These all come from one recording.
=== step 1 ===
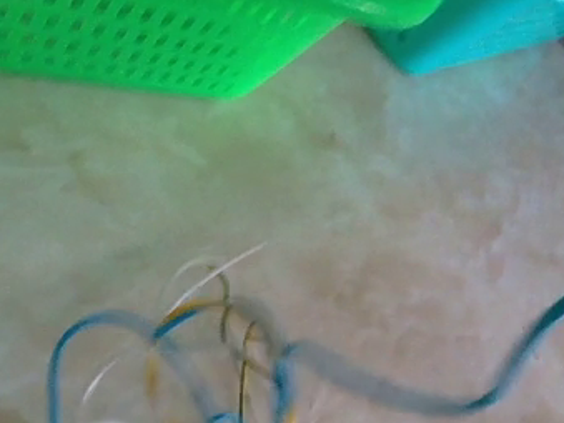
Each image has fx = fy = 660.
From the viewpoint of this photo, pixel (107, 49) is 23 centimetres away.
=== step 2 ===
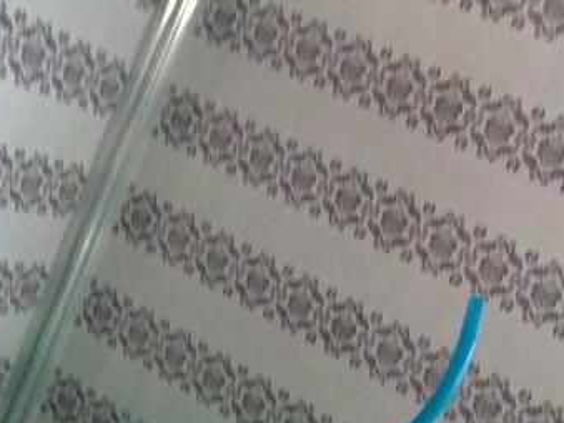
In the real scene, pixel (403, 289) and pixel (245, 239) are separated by 20 centimetres, point to point.
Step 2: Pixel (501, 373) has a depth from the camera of 67 centimetres.
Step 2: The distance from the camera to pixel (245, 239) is 79 centimetres.
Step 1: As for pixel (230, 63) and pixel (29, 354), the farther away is pixel (230, 63).
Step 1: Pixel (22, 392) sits 18 centimetres from the camera.
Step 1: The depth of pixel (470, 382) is 29 centimetres.
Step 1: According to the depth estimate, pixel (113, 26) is 22 centimetres from the camera.
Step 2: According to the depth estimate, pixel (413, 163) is 72 centimetres from the camera.
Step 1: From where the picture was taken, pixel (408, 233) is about 32 centimetres away.
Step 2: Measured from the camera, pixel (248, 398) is 77 centimetres away.
